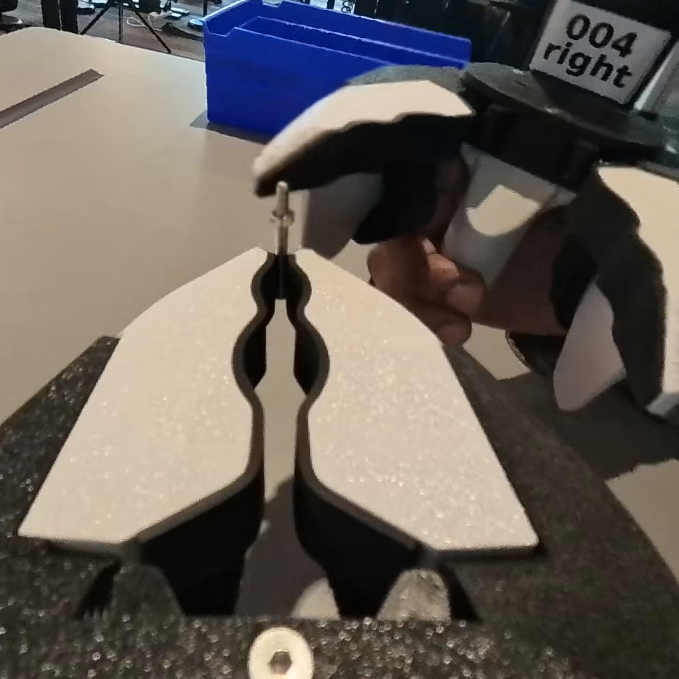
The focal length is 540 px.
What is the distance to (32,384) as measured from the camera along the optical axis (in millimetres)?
264

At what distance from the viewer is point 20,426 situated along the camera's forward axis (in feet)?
0.242

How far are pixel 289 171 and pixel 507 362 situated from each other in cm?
27.2

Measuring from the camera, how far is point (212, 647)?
0.052 m

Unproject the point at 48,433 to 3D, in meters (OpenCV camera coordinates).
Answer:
(-0.042, 0.013, 0.074)

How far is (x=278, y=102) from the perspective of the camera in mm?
535

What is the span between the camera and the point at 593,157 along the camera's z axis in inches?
6.86

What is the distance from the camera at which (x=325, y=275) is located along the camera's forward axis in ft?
0.369

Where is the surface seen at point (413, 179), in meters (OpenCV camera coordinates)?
(0.023, -0.054, 0.176)

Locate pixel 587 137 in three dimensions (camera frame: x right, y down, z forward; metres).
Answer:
(0.077, -0.065, 0.174)

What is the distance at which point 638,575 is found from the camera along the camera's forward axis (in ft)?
0.223

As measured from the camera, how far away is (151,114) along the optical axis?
54.9 cm

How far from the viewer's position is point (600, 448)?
0.326 metres
